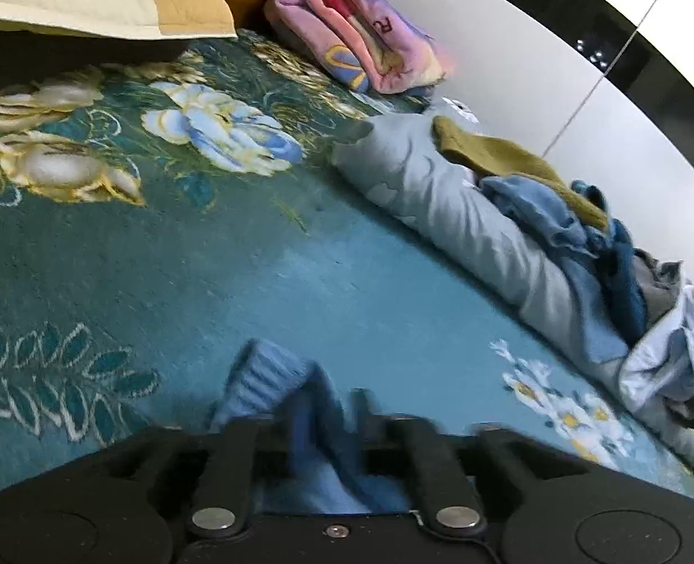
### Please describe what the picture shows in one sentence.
A black gripper is positioned over a blue ribbed item on a teal floral bedspread, with a row of crumpled clothes and a folded pink cloth lying near a white panelled surface.

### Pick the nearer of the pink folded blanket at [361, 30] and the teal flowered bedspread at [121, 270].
the teal flowered bedspread

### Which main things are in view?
Floral bedspread, crumpled clothes, folded pink cloth, blue ribbed item, black gripper

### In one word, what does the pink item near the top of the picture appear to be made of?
Fabric

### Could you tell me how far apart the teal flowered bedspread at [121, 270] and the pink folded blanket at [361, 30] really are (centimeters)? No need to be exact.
87 centimetres

